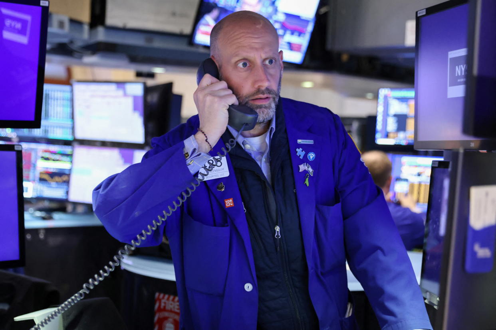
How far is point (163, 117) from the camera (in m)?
3.074
